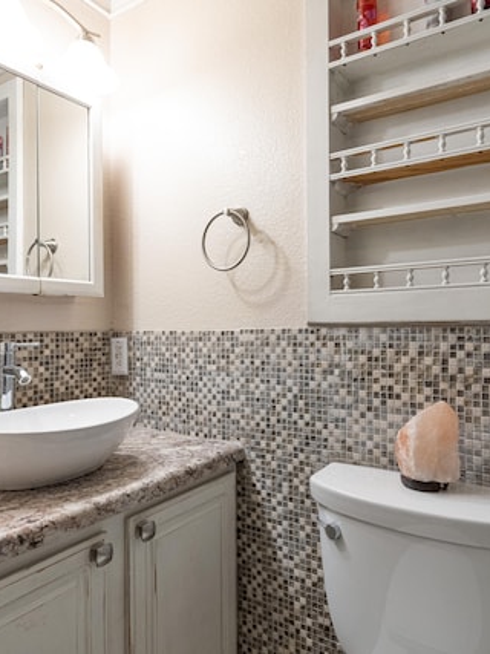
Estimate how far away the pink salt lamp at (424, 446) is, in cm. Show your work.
Opposite edges: (434, 402), (434, 491)
True size ~ 18.9 cm
Size in pixels = 491 - 402 = 89 px
Focal length ~ 420 px
Distance = focal length * true size / size in pixels = 420 * 18.9 / 89 = 89.2 cm
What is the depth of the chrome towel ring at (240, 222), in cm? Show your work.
Opposite edges: (226, 207), (226, 272)
True size ~ 20.0 cm
Size in pixels = 272 - 207 = 65 px
Distance = focal length * true size / size in pixels = 420 * 20.0 / 65 = 129.2 cm
